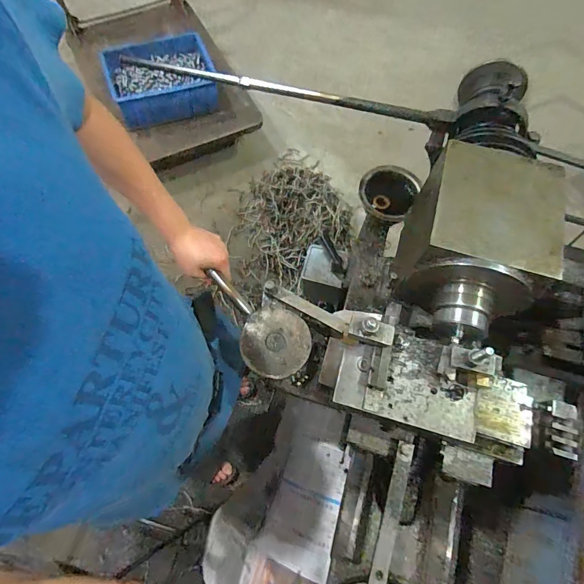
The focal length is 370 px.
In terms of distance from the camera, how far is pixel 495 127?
56.5 cm

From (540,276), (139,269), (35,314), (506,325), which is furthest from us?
(506,325)

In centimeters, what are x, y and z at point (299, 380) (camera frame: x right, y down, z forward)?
(1.1, 12.4, 51.6)

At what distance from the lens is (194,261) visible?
0.557m

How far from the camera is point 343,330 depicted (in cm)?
51.4

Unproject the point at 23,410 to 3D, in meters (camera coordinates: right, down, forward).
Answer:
(-0.152, 0.067, 0.208)

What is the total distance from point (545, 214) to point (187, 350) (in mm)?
450

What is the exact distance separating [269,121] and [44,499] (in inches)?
83.83

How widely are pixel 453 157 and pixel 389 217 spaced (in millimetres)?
273

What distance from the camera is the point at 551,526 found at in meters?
0.533

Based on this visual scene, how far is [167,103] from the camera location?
1.506 metres

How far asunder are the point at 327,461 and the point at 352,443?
11.5cm

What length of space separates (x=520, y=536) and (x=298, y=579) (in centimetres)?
34.0

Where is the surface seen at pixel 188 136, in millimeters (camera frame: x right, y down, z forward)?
(-423, -637, 1501)

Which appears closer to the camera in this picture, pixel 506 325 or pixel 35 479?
pixel 35 479

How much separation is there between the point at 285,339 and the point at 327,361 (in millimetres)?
67

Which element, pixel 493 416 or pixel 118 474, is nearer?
pixel 118 474

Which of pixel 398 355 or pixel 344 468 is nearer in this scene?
pixel 398 355

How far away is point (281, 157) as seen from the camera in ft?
5.821

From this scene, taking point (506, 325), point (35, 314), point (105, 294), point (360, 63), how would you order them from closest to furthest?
point (35, 314), point (105, 294), point (506, 325), point (360, 63)

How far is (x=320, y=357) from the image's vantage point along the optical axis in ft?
1.750

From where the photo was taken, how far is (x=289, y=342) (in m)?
0.517

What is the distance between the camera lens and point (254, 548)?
0.588m
